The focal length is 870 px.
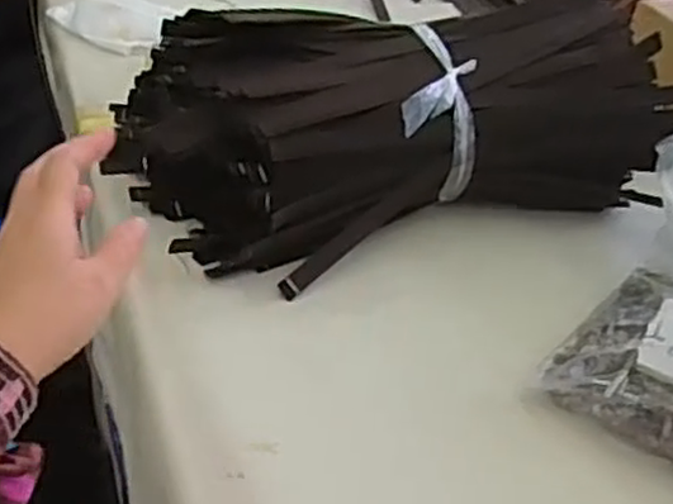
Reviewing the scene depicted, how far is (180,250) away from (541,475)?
0.973 feet

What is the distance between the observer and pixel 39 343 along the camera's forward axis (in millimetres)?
373

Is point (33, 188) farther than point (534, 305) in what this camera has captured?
No

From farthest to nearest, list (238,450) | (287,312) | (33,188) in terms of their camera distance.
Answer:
(287,312)
(238,450)
(33,188)

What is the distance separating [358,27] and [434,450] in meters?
0.37

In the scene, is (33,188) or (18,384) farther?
(33,188)

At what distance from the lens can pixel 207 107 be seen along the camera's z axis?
2.154 feet

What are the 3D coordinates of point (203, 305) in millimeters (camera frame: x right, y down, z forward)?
(-96, 39, 606)

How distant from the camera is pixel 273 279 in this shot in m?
0.65

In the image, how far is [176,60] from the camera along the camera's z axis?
2.372 feet

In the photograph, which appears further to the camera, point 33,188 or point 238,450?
point 238,450

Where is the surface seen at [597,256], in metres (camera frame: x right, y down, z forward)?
(0.207, 0.007, 0.730)

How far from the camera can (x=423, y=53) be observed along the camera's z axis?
0.73m

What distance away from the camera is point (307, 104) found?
0.66 metres

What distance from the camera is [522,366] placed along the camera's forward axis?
1.988 ft

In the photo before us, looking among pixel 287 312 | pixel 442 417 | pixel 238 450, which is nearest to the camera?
pixel 238 450

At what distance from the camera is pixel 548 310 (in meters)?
0.66

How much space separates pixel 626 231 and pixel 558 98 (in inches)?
5.11

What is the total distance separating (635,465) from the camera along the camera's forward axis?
1.763 feet

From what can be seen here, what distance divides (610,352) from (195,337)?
0.27m

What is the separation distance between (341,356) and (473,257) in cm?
16.9

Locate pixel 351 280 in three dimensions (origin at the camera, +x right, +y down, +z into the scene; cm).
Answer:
(0.9, 2.4, 66.2)
